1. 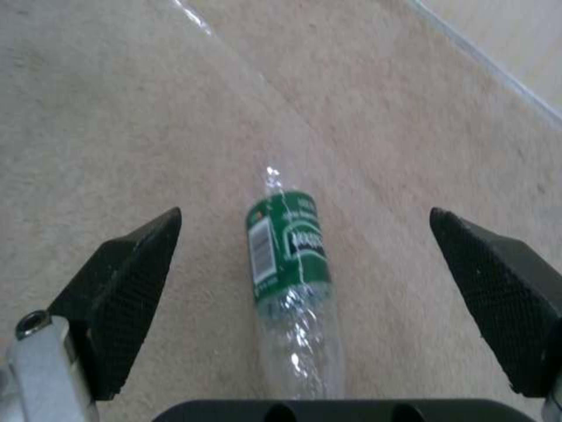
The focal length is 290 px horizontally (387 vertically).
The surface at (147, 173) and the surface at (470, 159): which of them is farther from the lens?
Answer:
the surface at (470, 159)
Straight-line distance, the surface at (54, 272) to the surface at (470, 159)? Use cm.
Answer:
40.5 cm
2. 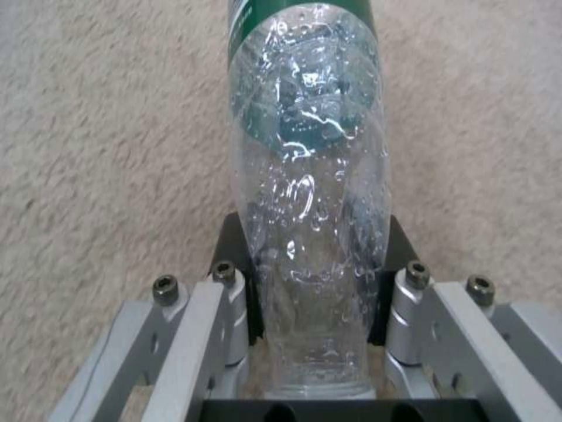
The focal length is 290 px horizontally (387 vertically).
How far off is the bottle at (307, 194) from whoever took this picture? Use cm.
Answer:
9.0 cm
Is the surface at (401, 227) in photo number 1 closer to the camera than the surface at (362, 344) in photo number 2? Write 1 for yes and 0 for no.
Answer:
0
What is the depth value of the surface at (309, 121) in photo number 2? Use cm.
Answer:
9.1 cm
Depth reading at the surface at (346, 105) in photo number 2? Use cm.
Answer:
9.1 cm
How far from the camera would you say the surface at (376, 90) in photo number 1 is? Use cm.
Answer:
34.5 cm
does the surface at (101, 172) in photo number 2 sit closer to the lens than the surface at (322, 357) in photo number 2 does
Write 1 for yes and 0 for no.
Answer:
0
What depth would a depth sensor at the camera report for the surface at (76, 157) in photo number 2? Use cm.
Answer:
15.2 cm
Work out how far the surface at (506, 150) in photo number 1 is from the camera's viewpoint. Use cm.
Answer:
35.9 cm
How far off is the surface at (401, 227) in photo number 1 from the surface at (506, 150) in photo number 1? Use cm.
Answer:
21.3 cm
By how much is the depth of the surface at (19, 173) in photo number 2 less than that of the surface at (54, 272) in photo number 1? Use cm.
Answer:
4.8 cm
